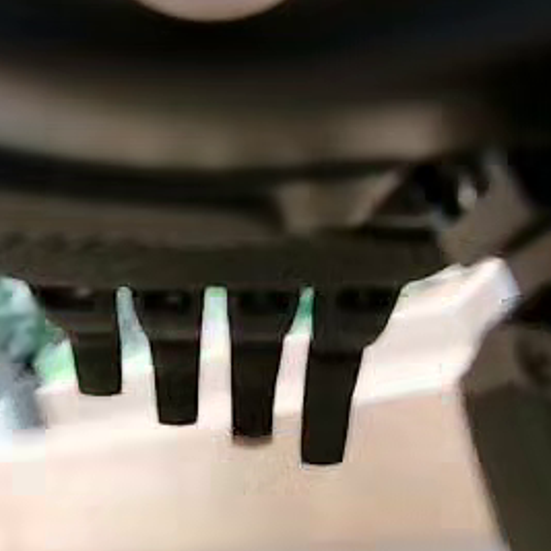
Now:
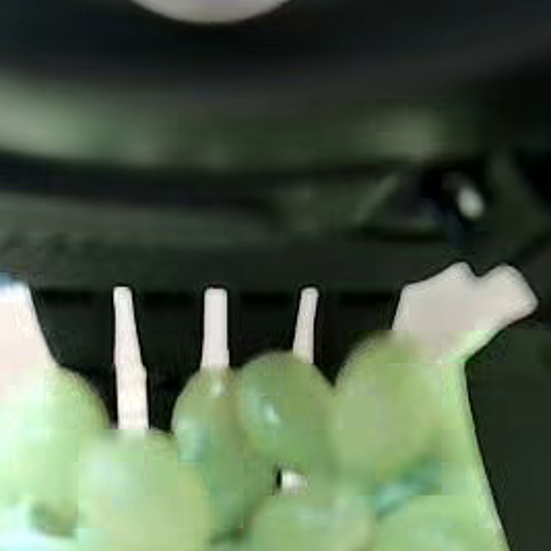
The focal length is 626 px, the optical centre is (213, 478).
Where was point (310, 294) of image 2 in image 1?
on the gripper
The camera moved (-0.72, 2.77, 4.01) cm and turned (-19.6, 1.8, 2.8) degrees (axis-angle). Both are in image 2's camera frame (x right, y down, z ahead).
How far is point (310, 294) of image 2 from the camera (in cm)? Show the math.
In image 1: it moves with the camera, so can't triangulate
Estimated depth ~ 9.7 cm
